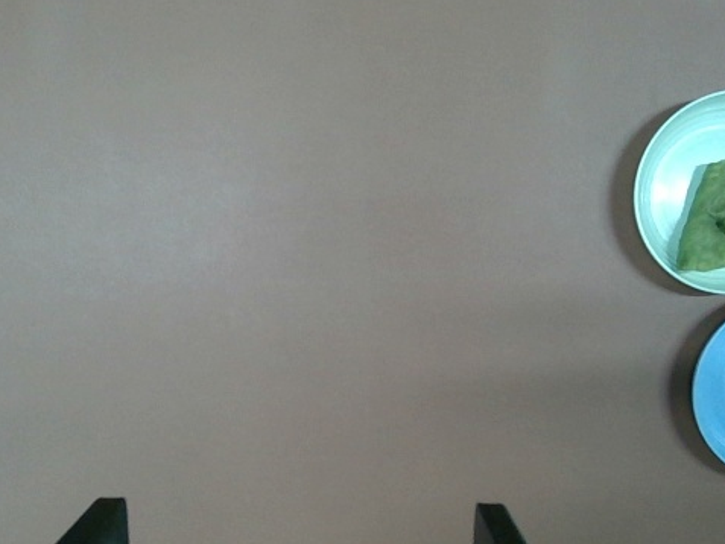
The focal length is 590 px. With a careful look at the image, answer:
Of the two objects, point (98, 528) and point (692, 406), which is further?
point (692, 406)

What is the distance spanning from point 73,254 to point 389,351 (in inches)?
13.67

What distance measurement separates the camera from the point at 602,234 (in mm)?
616

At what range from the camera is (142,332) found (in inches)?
24.04

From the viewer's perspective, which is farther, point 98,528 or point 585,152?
point 585,152

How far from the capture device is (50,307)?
608mm

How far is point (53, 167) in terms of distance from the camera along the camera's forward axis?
1.982 ft

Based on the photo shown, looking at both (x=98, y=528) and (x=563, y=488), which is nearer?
(x=98, y=528)

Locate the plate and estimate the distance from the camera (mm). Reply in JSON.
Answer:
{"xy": [677, 158], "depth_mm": 610}

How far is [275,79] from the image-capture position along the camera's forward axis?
605 millimetres

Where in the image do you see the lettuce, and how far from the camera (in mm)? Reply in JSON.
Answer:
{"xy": [719, 218], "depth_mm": 597}

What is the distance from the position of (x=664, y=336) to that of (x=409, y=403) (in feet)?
0.903

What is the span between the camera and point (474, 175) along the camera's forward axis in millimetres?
612

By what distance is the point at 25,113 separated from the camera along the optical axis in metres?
0.602

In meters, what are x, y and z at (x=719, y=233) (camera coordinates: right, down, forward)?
(0.355, -0.038, 0.600)

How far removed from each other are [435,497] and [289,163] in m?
0.385

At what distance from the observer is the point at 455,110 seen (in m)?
0.610

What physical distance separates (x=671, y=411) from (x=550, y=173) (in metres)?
0.281

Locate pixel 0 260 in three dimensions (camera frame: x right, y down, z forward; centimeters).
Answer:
(-38.2, -1.2, 60.6)
